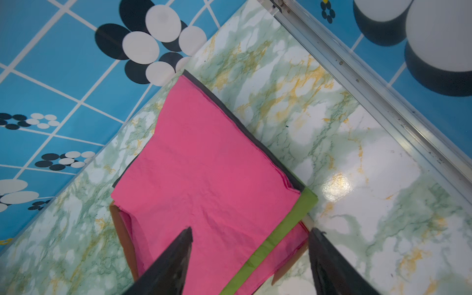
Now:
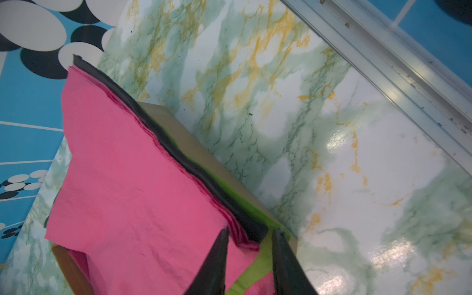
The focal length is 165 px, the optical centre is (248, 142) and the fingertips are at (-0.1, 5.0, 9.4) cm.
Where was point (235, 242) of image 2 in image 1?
[285, 186]
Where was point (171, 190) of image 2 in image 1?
[233, 162]
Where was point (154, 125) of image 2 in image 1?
[234, 117]
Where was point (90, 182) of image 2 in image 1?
[162, 155]
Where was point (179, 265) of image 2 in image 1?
[224, 223]
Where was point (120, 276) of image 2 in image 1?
[167, 233]
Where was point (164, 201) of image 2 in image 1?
[223, 171]
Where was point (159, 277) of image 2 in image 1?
[205, 232]
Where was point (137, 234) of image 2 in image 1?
[191, 199]
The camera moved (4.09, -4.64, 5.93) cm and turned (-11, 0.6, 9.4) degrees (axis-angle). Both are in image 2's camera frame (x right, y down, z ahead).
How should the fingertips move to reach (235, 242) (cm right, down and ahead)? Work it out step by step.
Match in image 1: (285, 186)
Lens distortion: small
Without the rotation = (285, 186) rotated by (11, -0.6, -9.4) degrees = (286, 147)
Shift in y = 147 - 242 = -95 px
Pixels from centre = 147 - 142 = 5 px
Depth = (focal length * move down - pixels from centre * move ahead) / shift = (165 * (-4.64) - 5 * 5.93) / (-95) = (-765.6 - 29.65) / (-95) = -795.25 / (-95) = 8.4 cm
Right of the camera: about -0.7 cm
Down from the camera: about 4.7 cm
From the fingertips = (right, down, depth) - fingertips = (-0.7, 4.7, 8.4) - (-0.1, 5.0, 9.4) = (-0.6, -0.3, -1.0) cm
Between the fingers? yes
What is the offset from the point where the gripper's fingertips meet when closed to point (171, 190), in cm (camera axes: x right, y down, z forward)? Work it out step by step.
Match in image 1: (233, 162)
Lens distortion: small
Without the rotation = (233, 162) rotated by (11, -0.6, -9.4) degrees = (232, 133)
Shift in x = 232 - 171 = 61 px
Pixels from centre = 232 - 248 = -16 px
Depth = (focal length * move right - pixels from centre * move ahead) / shift = (165 * 4.09 - (-16) * 5.93) / 61 = (674.85 - (-94.88)) / 61 = 769.73 / 61 = 12.6 cm
Right of the camera: about -5.9 cm
Down from the camera: about 3.4 cm
From the fingertips = (right, down, depth) - fingertips = (-5.9, 3.4, 12.6) - (-0.1, 5.0, 9.4) = (-5.8, -1.6, 3.2) cm
Between the fingers? no
